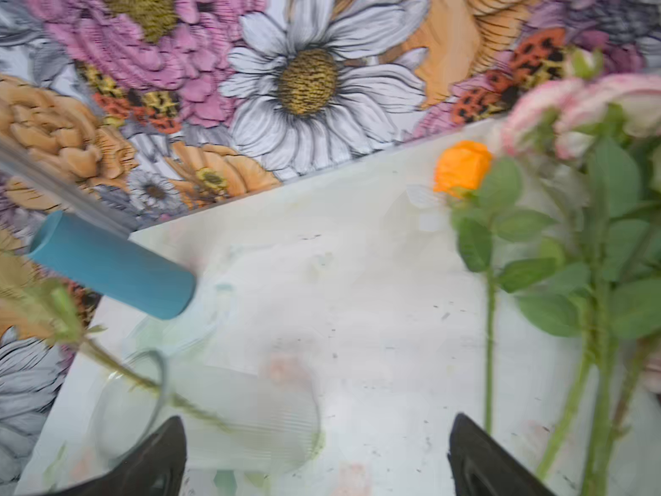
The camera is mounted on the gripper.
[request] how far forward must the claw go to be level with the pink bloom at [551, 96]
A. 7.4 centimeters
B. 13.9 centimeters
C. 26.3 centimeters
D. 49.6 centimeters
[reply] C
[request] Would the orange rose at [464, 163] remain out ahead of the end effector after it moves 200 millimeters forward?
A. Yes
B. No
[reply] A
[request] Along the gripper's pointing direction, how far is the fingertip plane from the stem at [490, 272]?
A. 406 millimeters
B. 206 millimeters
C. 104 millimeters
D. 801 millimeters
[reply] B
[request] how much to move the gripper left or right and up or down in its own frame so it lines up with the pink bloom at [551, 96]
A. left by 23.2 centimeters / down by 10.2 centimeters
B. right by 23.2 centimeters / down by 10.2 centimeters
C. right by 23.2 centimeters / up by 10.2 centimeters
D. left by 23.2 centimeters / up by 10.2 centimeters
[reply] C
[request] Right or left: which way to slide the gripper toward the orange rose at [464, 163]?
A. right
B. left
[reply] A
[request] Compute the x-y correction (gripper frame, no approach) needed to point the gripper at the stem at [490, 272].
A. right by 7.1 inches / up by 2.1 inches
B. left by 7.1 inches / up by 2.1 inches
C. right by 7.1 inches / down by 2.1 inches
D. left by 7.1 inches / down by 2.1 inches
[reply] C
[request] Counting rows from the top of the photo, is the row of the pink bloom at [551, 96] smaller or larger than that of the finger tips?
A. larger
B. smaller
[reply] B
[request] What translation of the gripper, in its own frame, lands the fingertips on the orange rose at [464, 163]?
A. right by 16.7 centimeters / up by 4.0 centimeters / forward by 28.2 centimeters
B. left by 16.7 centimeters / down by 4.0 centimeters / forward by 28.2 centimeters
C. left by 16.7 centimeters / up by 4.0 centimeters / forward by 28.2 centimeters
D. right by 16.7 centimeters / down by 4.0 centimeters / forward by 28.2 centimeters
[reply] A
